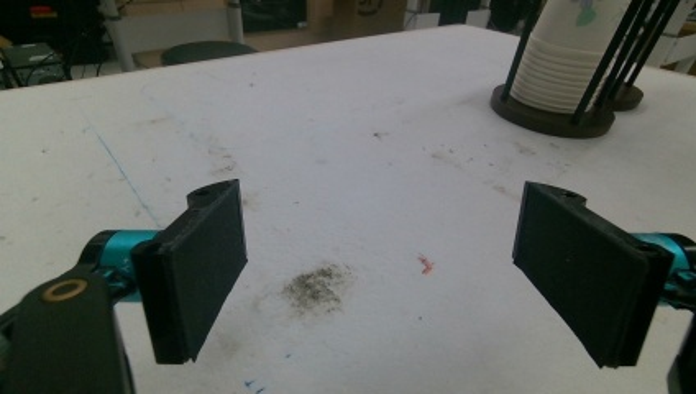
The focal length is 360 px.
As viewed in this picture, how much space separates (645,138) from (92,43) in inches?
89.37

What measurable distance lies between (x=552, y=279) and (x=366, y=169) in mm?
162

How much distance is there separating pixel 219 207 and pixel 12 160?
23.2 centimetres

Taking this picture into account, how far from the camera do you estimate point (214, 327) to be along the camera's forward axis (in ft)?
0.458

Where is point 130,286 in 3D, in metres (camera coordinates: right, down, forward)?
(-0.043, 0.018, 0.071)

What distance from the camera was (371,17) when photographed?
2.429m

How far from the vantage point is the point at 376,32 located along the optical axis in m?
2.457

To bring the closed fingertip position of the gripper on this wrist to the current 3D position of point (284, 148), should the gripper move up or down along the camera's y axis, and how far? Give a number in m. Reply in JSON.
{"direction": "up", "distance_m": 0.043}

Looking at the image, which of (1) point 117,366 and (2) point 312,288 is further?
(2) point 312,288

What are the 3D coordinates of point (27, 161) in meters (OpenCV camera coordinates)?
(-0.206, -0.023, 0.227)

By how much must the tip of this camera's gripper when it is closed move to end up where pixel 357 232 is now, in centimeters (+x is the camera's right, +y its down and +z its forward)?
(-0.5, 1.1, 7.7)

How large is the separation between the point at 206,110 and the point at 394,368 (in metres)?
0.262

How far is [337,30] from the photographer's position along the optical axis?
102.24 inches

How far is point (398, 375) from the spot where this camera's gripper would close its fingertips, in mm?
60

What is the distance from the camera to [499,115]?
0.332 m

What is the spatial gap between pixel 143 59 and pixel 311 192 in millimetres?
1808

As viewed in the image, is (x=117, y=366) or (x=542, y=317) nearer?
(x=117, y=366)

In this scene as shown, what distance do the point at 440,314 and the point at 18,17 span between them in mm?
2537

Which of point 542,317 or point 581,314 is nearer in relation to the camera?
point 581,314

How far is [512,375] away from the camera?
131mm

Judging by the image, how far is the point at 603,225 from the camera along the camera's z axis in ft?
0.245

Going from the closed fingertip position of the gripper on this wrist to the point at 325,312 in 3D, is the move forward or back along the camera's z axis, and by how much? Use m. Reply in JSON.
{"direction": "forward", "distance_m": 0.035}

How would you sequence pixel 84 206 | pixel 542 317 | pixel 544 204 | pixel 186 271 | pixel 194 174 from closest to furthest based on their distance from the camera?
pixel 186 271
pixel 544 204
pixel 542 317
pixel 84 206
pixel 194 174

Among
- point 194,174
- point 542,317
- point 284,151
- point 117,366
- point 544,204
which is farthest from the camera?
point 284,151

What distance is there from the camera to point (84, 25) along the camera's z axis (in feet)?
5.801

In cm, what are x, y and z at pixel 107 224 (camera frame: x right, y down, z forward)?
(-12.6, 1.4, 18.4)

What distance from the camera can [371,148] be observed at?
0.873 feet
